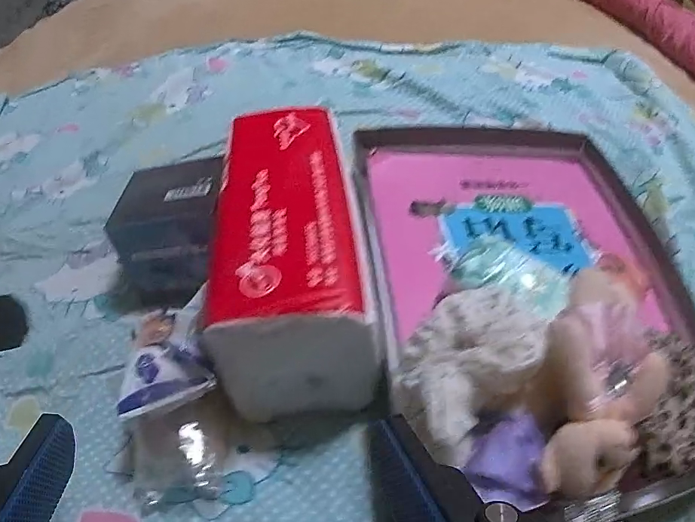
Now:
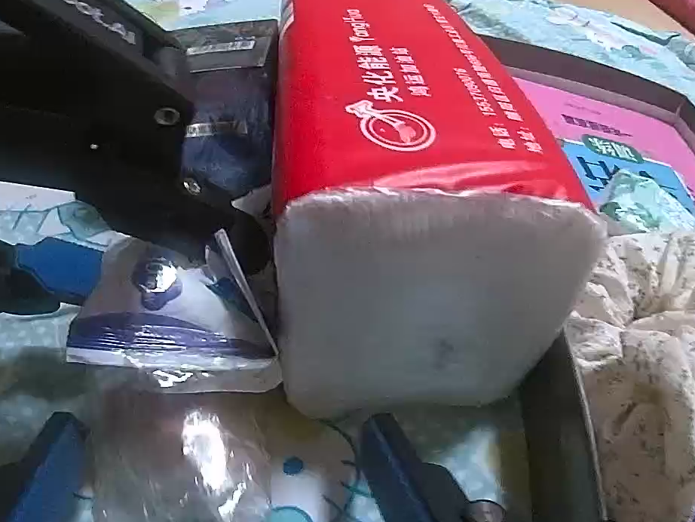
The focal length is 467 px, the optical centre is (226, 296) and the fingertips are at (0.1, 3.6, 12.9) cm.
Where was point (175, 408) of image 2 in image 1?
[175, 424]
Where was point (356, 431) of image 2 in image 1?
[280, 430]
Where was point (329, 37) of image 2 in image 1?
[240, 205]
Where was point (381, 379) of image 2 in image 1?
[283, 401]
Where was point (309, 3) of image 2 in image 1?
[237, 163]
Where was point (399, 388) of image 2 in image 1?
[296, 404]
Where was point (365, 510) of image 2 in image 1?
[285, 472]
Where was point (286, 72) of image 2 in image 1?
[216, 232]
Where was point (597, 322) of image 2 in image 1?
[424, 355]
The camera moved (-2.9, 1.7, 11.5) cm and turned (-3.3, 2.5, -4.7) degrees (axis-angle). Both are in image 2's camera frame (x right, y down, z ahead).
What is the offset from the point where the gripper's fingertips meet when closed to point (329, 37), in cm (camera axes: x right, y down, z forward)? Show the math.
Same point in image 1: (240, 205)
Lens distortion: too large to triangulate
Depth by eye ≈ 12.2 cm
Right of the camera ≈ 3.1 cm
Down from the camera ≈ -7.7 cm
From the fingertips = (right, down, depth) − fingertips = (3.1, -7.7, 12.2) − (0.1, 3.6, 12.9) = (3.0, -11.3, -0.7) cm
Between the fingers? no
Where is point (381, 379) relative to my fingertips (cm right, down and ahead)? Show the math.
Same point in image 1: (283, 401)
Lens distortion: small
Corrected for the turn = (283, 401) rotated by (3.3, -2.5, 4.7) degrees = (254, 376)
Disparity in x = 254 − 381 = -127 px
Pixels from centre = 254 − 226 = 28 px
Depth = (focal length × move right − pixels from centre × move ahead) / disparity = (467 × (-2.9) − 28 × 11.5) / (-127) = (-1354.3 − 322) / (-127) = -1676.3 / (-127) = 13.2 cm
Right of the camera ≈ 4.6 cm
Down from the camera ≈ 2.5 cm
From the fingertips = (right, down, depth) − fingertips = (4.6, 2.5, 13.2) − (0.1, 3.6, 12.9) = (4.5, -1.1, 0.3) cm
Between the fingers? maybe
